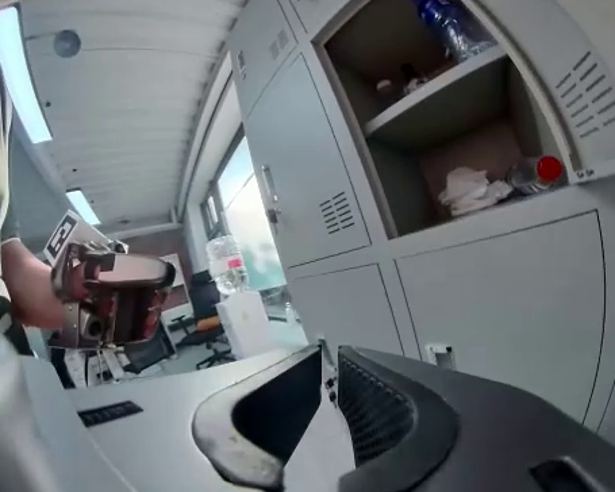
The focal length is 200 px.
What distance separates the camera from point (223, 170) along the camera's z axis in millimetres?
2745

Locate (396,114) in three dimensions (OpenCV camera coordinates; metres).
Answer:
(0.139, -0.216, 0.276)

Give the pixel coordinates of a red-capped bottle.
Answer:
[541,172]

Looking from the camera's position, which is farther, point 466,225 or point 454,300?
point 454,300

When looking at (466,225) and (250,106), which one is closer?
(466,225)

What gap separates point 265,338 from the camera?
1.498 meters

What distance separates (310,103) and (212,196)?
3.215 metres

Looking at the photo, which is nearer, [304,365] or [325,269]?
[304,365]

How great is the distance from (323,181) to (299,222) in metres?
0.114

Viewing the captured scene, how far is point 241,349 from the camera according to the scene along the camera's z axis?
4.595ft

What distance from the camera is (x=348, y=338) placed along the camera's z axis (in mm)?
410

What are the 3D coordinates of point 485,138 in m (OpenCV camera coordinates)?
(0.397, -0.249, 0.326)

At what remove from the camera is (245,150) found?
2.164 metres

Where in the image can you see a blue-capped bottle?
[446, 19]

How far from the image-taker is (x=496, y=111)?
26.7 cm

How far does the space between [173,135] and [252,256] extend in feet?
5.870

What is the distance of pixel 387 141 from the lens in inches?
13.88

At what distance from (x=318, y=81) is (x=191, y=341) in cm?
271.5

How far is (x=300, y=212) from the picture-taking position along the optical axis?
0.432 meters
